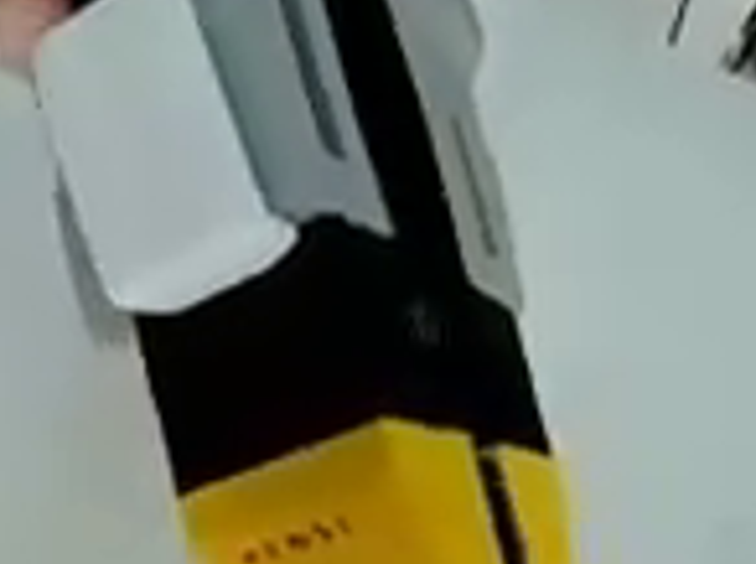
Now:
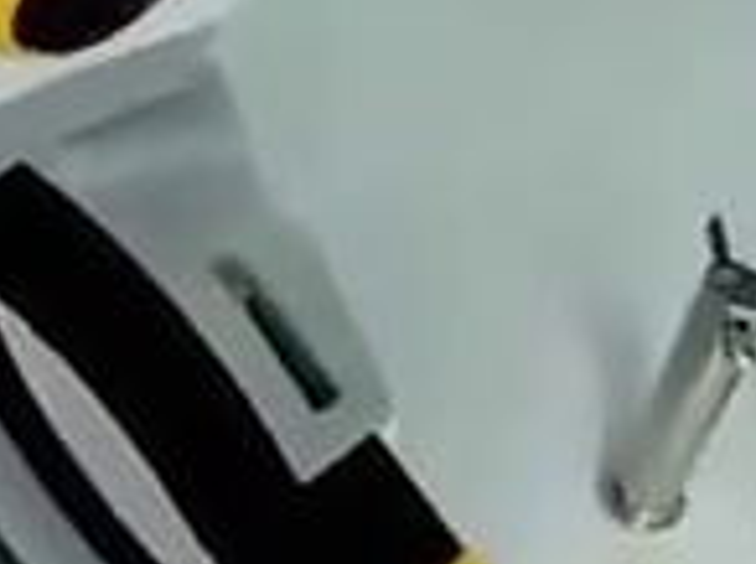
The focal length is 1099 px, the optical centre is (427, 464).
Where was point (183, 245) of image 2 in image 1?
moved
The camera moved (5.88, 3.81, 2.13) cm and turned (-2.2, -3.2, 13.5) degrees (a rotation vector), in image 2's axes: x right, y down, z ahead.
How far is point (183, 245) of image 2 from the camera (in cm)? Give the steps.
In image 1: it moved, so can't triangulate
Depth: about 14.6 cm
